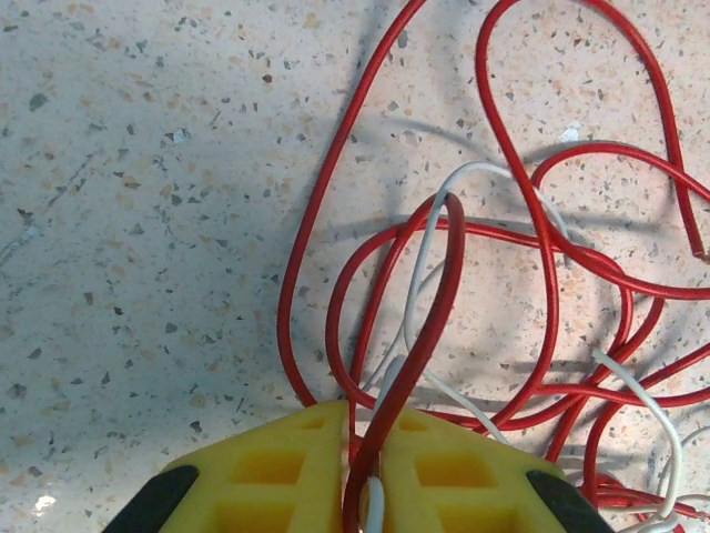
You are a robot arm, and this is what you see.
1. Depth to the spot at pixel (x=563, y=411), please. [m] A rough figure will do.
About 0.13 m.
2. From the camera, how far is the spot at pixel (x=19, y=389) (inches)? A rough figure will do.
Depth: 4 in.
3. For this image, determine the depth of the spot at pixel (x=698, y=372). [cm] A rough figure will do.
That's 16 cm.
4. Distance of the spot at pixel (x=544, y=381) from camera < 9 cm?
No
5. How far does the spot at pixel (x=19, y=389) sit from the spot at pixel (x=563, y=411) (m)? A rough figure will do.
I get 0.15 m.
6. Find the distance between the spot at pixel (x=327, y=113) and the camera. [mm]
Around 118 mm.
